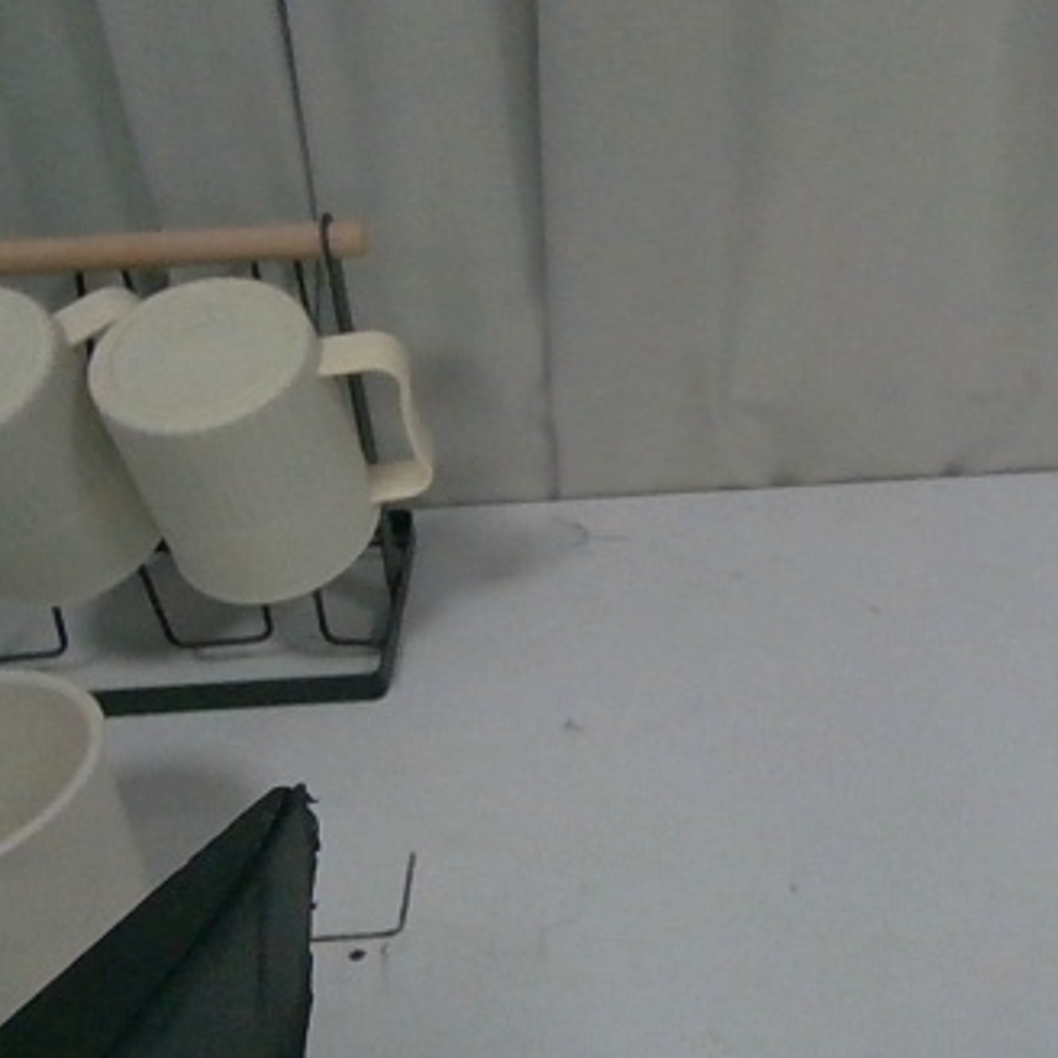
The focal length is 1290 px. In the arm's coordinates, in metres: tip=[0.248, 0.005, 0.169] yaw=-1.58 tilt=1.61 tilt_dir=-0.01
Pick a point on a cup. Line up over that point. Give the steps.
Cup: pixel (217, 395)
Where the gripper would land: below the picture
Error right in the picture ~ -0.164 m
Error up in the picture ~ 0.311 m
Picture right, in the arm's axes = (cos(yaw), sin(yaw)) = (cos(-1.58), sin(-1.58)) = (-0.009, -1.000)
Picture up, in the arm's axes = (-sin(yaw), cos(yaw)) = (1.000, -0.009)
Move = error right * picture right + error up * picture up = -0.164 * (-0.009, -1.000) + 0.311 * (1.000, -0.009) = (0.312, 0.161) m
Goal = tip + move = (0.248, 0.005) + (0.312, 0.161) = (0.560, 0.166) m
Length of the move = sqrt(0.312**2 + 0.161**2) = 0.351 m
Already lined up (within 0.02 m)? 0.351 >= 0.02, so no
